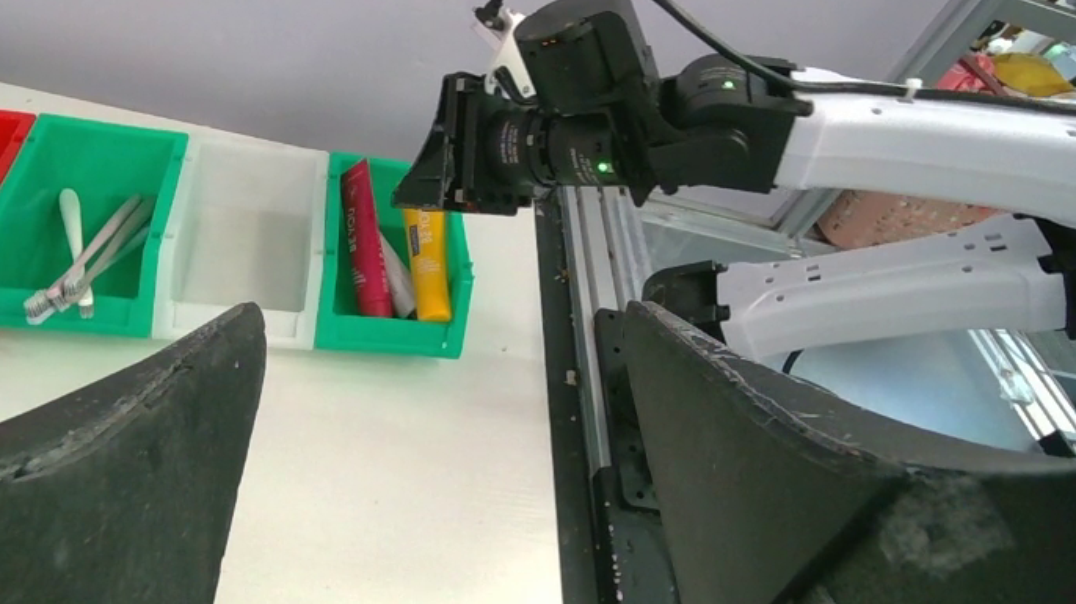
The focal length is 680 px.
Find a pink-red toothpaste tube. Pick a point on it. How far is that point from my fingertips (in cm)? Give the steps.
Where the fingertips would meet: at (445, 316), depth: about 14.9 cm
Pink-red toothpaste tube: at (358, 195), depth: about 60.1 cm
Forward = object depth - fingertip depth = 60.1 - 14.9 = 45.2 cm
Right of the fingertips: about -8.2 cm
Down from the fingertips: about -5.4 cm
Straight-line distance = sqrt(forward^2 + right^2 + down^2) = sqrt(45.2^2 + (-8.2)^2 + (-5.4)^2) = 46.3 cm
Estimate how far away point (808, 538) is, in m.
0.073
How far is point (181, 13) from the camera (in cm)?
69.1
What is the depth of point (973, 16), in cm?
66.2
